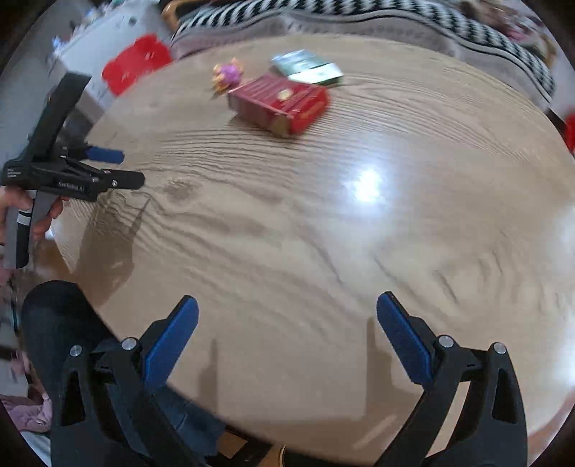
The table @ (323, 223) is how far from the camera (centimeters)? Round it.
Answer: approx. 16 cm
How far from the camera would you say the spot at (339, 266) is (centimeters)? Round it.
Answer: approx. 15 cm
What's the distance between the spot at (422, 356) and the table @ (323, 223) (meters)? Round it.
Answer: approx. 0.11 m
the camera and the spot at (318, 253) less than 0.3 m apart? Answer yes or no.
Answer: yes
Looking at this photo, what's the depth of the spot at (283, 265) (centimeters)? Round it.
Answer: approx. 15 cm
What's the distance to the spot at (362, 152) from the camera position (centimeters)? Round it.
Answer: approx. 17 cm
